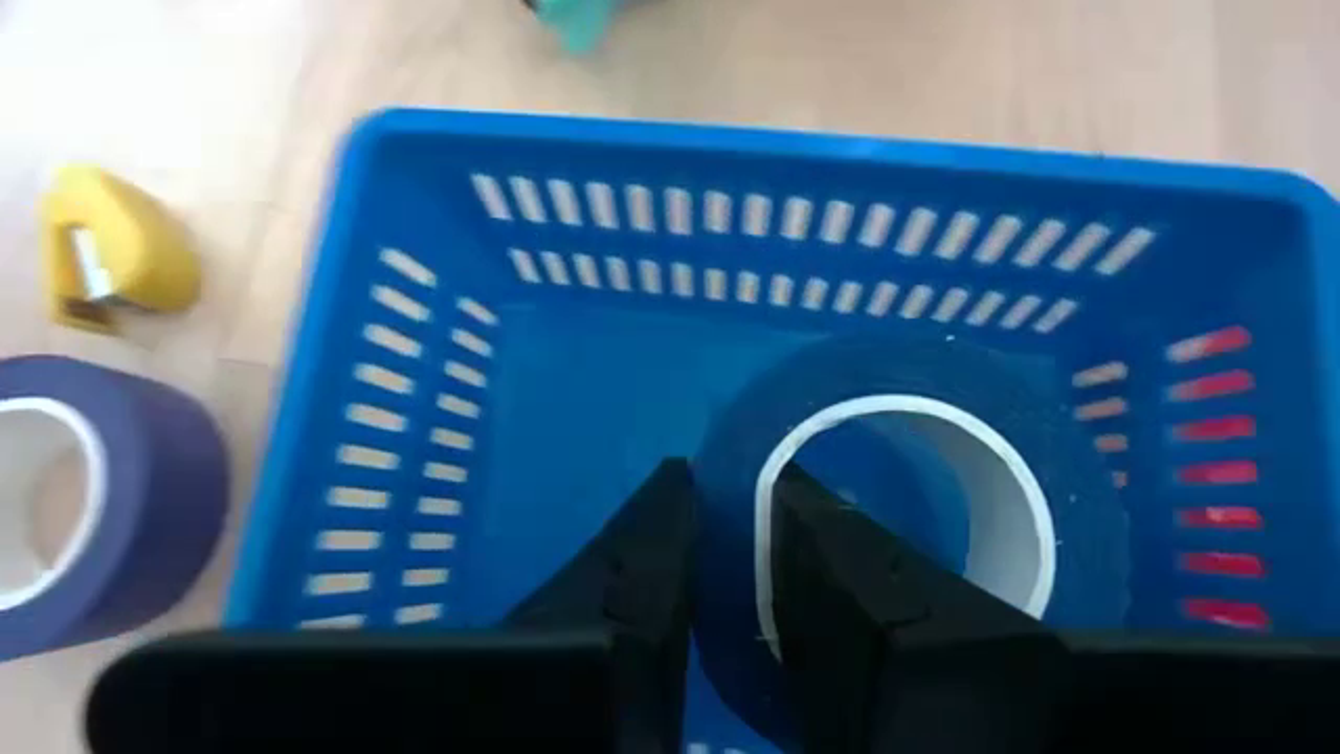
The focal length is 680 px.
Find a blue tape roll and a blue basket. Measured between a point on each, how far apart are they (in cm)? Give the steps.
Blue tape roll: pixel (76, 407), depth ≈ 14.0 cm
Blue basket: pixel (578, 264), depth ≈ 14.5 cm
Offset across the image ≈ 10.8 cm
Depth offset = 14.5 − 14.0 = 0.5 cm
Straight-line distance = √(offset across the image² + depth offset²) = √(10.8² + 0.5²) = 10.8 cm
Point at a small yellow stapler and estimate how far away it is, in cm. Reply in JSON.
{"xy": [118, 254], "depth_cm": 15.5}
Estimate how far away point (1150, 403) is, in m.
0.126
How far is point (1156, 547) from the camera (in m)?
0.123
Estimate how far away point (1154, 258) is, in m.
0.114
